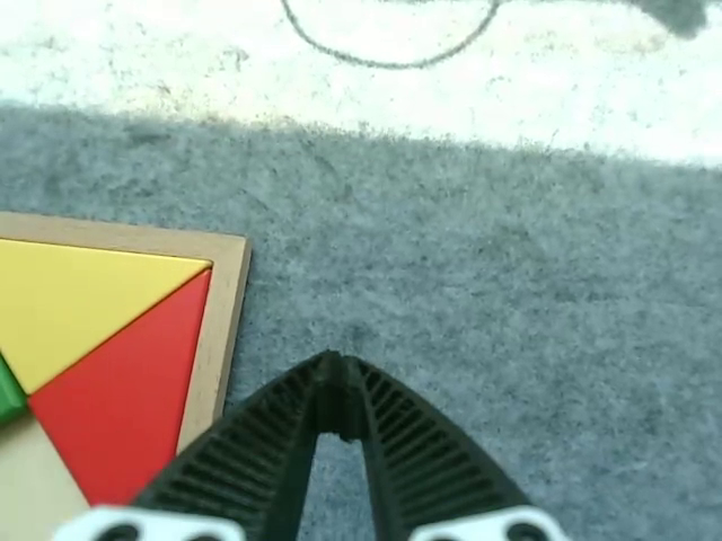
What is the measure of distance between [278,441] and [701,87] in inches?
7.86

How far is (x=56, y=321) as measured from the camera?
0.534 ft

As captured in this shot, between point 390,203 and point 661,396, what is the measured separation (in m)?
0.109

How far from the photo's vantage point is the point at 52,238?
0.560ft

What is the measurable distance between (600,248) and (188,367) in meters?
0.143

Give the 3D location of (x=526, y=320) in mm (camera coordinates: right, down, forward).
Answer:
(51, 17, 171)

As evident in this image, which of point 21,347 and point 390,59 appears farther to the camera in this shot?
point 390,59

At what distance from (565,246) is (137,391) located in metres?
0.148

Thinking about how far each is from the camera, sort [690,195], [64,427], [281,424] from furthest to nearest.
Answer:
[690,195] > [64,427] > [281,424]

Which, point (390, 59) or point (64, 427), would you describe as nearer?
point (64, 427)

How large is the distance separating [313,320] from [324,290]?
1.1 centimetres

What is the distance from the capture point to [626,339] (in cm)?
16.9

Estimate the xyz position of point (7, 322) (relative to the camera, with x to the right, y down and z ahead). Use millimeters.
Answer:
(-117, 17, 163)

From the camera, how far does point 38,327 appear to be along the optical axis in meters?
0.162

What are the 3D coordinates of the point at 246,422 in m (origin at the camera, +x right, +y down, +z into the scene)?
(-0.025, 0.029, 0.099)

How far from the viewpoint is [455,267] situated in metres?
0.176

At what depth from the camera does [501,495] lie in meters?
0.083

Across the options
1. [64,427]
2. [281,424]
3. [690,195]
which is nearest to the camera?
[281,424]

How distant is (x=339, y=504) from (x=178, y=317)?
77 mm

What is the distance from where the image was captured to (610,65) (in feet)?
0.640

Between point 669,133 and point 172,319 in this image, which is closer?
point 172,319

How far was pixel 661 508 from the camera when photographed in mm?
156

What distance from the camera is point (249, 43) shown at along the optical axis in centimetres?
20.0
